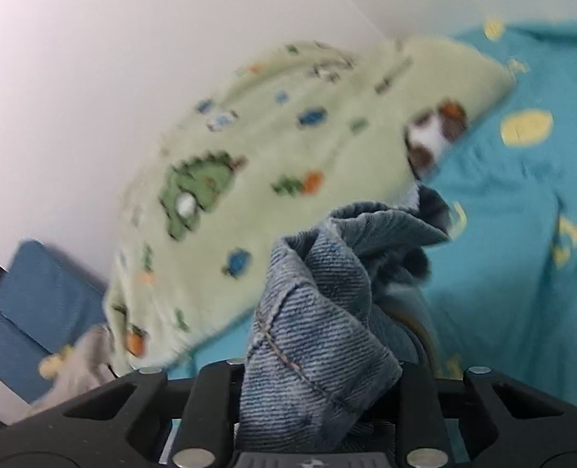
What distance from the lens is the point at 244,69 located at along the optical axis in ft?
3.358

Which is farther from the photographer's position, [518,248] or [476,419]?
[518,248]

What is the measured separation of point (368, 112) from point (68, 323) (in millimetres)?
1191

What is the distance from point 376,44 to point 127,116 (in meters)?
0.785

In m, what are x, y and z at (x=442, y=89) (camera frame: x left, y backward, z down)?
(-0.197, -0.467, -0.189)

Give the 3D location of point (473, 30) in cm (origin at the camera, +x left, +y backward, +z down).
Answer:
(-37.6, -68.7, -43.0)

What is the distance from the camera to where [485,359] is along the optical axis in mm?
267

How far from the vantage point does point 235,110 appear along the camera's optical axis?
820mm

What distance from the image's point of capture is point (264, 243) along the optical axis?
593 millimetres

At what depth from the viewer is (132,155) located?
114.3cm

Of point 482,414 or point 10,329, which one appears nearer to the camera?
point 482,414

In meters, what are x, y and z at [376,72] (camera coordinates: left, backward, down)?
(-0.155, -0.669, -0.294)

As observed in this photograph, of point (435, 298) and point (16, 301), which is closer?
point (435, 298)

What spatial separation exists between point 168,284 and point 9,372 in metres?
1.118

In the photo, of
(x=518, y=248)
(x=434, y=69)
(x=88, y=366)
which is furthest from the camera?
(x=88, y=366)

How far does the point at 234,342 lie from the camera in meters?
0.595

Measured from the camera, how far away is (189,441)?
0.061 meters

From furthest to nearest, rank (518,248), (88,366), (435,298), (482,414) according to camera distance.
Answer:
(88,366) > (435,298) > (518,248) > (482,414)

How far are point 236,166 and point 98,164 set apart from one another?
688 mm

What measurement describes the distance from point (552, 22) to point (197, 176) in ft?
2.220

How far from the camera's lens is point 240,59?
1.084 meters

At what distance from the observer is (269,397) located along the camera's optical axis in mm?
78

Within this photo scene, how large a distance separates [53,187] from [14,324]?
0.536 m
